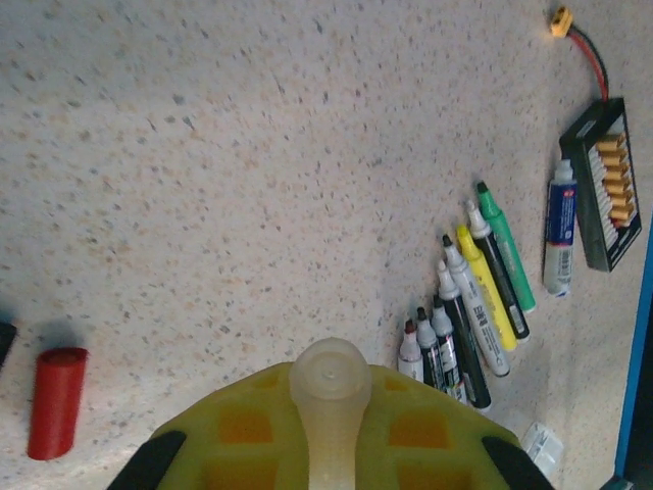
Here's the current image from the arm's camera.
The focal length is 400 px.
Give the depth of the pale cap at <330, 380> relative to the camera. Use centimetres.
About 8 cm

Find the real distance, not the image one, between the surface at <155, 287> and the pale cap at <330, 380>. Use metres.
About 0.12 m

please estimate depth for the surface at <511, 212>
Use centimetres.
About 30 cm

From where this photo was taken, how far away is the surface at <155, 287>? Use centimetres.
About 17 cm

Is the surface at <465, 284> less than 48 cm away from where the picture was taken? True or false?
True

